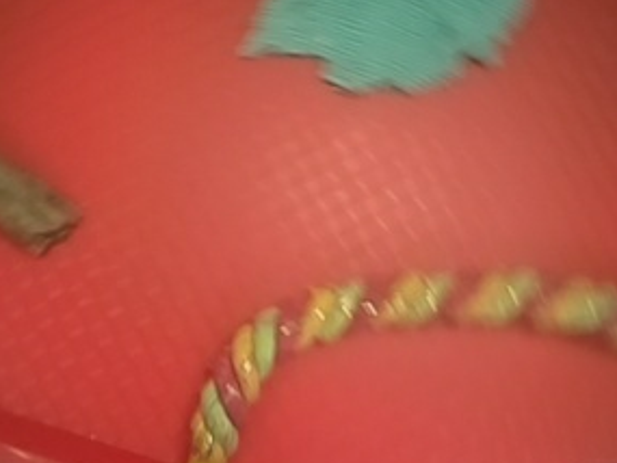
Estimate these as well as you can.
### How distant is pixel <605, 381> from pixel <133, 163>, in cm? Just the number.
18.9

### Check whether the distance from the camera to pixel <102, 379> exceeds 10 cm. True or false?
true

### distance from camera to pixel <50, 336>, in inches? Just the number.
9.8

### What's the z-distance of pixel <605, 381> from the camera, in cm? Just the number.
25.8

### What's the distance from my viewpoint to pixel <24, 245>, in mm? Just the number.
252

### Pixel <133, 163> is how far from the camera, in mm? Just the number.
259

